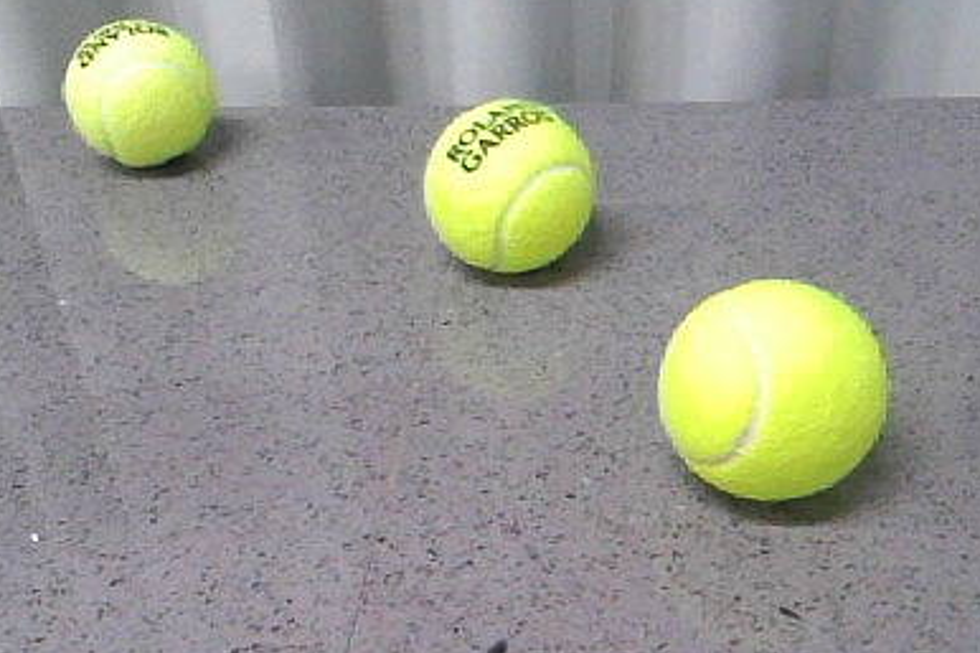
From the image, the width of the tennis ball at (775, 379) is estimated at 6.5 centimetres.
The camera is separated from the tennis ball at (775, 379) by 35.0 centimetres.
